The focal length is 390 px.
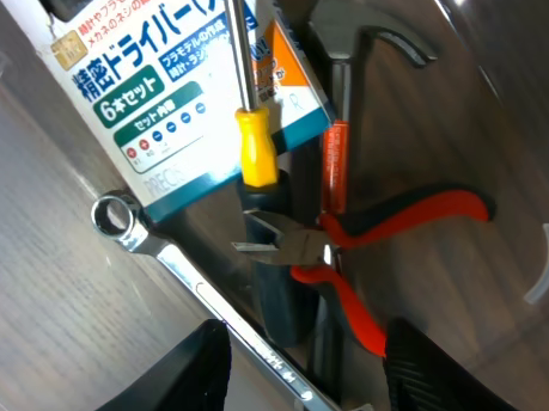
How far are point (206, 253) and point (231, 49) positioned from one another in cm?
8.8

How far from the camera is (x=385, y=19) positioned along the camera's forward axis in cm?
14.3

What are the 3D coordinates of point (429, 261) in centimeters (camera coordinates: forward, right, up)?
(17.1, 7.1, -2.5)

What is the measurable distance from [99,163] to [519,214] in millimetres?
183

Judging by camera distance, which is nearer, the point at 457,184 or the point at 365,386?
the point at 457,184

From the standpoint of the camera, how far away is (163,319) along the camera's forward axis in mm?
178

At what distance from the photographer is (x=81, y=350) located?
0.595ft

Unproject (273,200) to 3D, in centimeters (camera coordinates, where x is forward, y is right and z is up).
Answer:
(12.2, 0.0, 0.2)

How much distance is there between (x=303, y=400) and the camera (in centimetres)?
17.3

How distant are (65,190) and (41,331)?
0.07 meters

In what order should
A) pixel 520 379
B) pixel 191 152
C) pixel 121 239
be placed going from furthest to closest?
1. pixel 520 379
2. pixel 121 239
3. pixel 191 152

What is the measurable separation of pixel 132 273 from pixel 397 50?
146mm

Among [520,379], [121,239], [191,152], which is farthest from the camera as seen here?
[520,379]

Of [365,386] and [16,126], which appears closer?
[16,126]

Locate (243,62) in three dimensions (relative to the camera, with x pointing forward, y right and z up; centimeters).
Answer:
(11.3, -0.9, 4.1)

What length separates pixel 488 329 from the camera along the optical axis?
178mm

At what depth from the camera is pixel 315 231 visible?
133mm

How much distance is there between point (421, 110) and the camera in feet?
0.52

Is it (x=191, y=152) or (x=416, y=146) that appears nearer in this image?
(x=191, y=152)

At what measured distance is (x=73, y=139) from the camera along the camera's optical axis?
162 millimetres

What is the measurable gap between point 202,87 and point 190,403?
9.0 centimetres

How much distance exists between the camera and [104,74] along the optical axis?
0.421 ft

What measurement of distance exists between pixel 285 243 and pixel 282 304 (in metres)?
0.03
